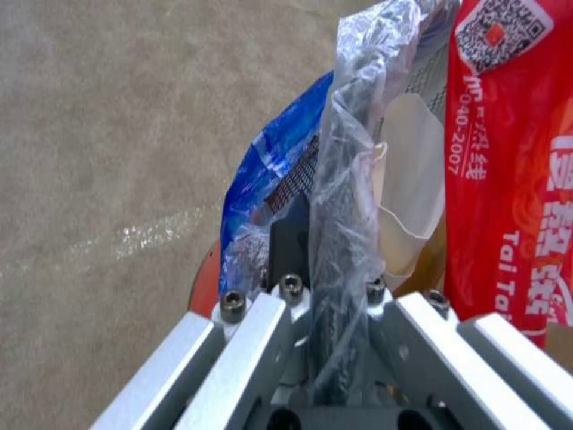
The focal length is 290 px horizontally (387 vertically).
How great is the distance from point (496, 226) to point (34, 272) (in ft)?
1.83

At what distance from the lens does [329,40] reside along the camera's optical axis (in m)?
0.98

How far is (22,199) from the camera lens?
46.1 centimetres

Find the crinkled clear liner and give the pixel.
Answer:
(346,180)

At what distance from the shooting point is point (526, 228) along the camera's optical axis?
0.09 metres

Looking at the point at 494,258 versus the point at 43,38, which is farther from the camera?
the point at 43,38

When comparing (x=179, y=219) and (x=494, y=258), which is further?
(x=179, y=219)

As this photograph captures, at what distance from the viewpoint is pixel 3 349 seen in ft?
1.23

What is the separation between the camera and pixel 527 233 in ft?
0.30

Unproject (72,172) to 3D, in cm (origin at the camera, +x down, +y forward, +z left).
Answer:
(-5.3, 50.6, 37.8)

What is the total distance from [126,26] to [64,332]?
1.843 ft

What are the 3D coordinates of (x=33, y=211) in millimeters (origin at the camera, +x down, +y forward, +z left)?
(-1, 458, 406)

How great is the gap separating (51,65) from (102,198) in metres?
0.27

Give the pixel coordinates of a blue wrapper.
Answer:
(268,160)

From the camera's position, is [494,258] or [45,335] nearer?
[494,258]

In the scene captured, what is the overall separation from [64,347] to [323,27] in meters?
0.98

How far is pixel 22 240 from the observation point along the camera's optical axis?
43.7 cm

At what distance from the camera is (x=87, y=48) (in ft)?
2.08

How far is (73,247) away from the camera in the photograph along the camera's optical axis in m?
0.46
